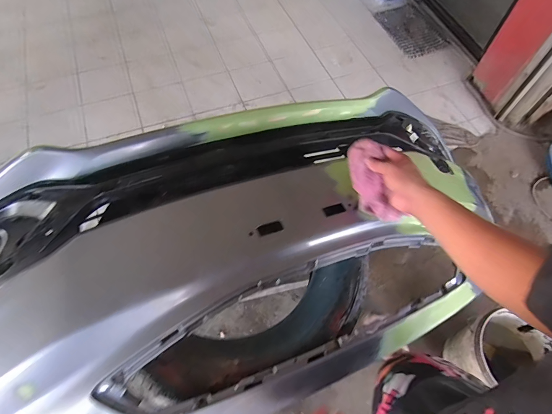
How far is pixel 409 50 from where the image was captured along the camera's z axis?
8.018 ft

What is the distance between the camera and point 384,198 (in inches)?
23.35

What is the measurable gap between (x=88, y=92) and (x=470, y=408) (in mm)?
2522

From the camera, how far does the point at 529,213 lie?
1760mm

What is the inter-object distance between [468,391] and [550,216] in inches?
68.21

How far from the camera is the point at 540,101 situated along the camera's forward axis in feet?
6.411

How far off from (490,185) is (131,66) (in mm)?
2433

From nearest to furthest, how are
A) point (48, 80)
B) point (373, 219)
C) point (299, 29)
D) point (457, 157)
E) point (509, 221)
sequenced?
point (373, 219) → point (509, 221) → point (457, 157) → point (48, 80) → point (299, 29)

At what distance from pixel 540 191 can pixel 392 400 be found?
5.995 feet

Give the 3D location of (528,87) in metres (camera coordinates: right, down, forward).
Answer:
(1.499, -0.709, 1.948)

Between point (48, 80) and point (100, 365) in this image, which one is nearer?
point (100, 365)

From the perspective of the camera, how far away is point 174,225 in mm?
583

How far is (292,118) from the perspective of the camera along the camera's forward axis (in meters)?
0.817

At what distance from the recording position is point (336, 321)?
596mm

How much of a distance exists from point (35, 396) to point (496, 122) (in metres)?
2.509

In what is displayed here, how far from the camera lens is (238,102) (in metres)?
2.091

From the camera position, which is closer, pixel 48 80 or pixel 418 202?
pixel 418 202

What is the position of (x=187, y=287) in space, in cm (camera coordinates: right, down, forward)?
(-14.9, 13.6, 55.3)

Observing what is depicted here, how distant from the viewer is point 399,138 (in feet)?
2.859

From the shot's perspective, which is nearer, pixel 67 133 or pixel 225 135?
pixel 225 135

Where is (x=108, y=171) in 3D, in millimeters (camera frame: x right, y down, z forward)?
(-353, -76, 692)

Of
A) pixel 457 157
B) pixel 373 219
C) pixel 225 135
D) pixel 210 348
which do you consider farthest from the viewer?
pixel 457 157

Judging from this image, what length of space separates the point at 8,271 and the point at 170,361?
32.6cm
